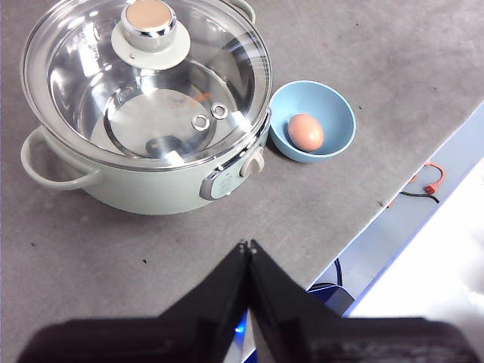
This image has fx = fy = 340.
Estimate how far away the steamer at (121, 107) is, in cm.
31.9
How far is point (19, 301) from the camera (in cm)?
36.6
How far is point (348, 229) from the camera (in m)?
0.453
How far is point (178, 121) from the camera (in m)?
0.451
